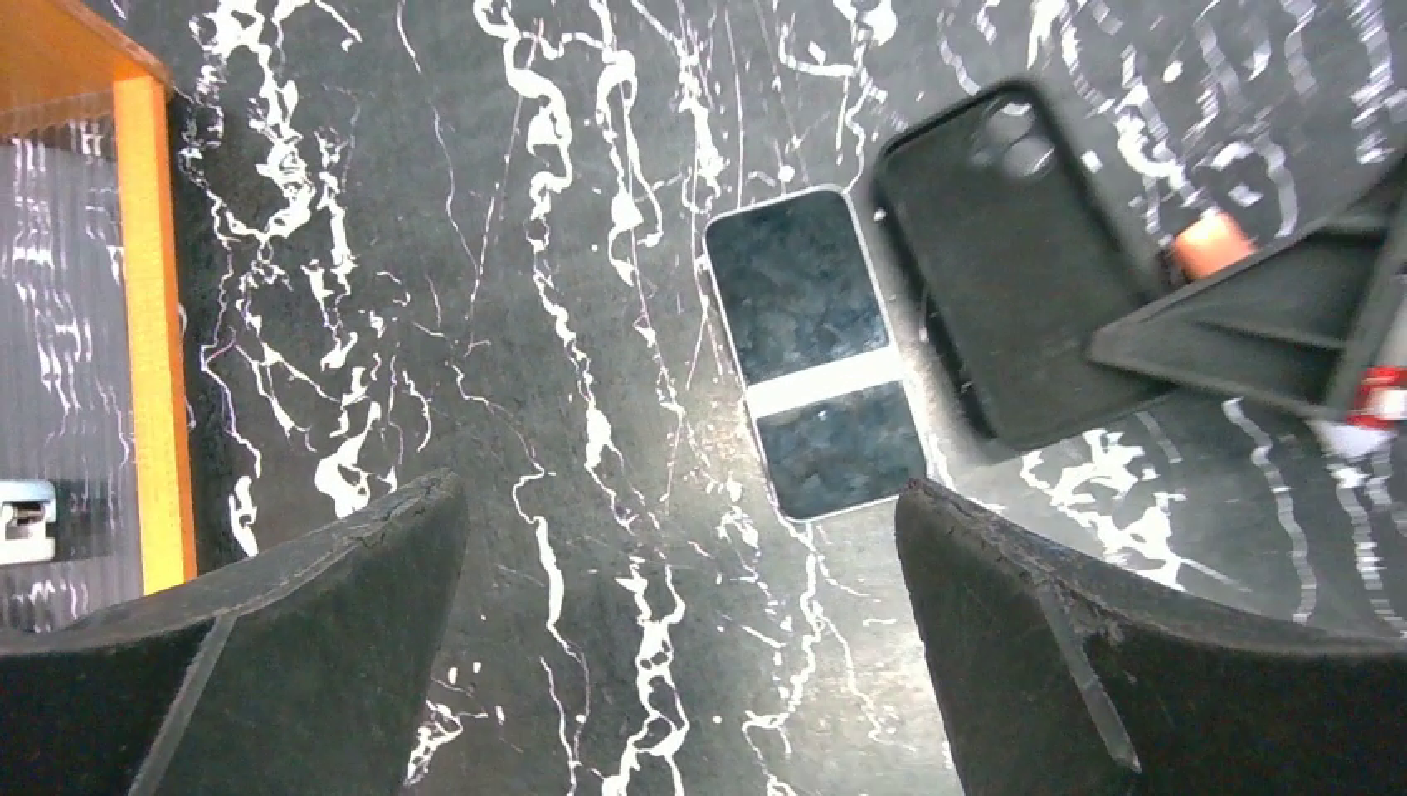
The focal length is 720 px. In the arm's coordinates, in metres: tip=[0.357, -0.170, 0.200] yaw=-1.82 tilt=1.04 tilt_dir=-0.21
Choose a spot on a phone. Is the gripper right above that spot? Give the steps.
Phone: pixel (813, 352)
Spot straight below the gripper: (709, 507)
Error right in the picture ≈ 0.049 m
Error up in the picture ≈ 0.071 m
Picture right, in the arm's axes = (cos(yaw), sin(yaw)) = (cos(-1.82), sin(-1.82)) = (-0.247, -0.969)
Picture up, in the arm's axes = (-sin(yaw), cos(yaw)) = (0.969, -0.247)
Move = error right × picture right + error up × picture up = 0.049 × (-0.247, -0.969) + 0.071 × (0.969, -0.247) = (0.057, -0.065) m
Goal = tip + move = (0.357, -0.170) + (0.057, -0.065) = (0.414, -0.235) m
Distance to move = √(0.057² + (-0.065)²) = 0.086 m
Lined up (within 0.02 m)? 0.086 ≥ 0.02, so no
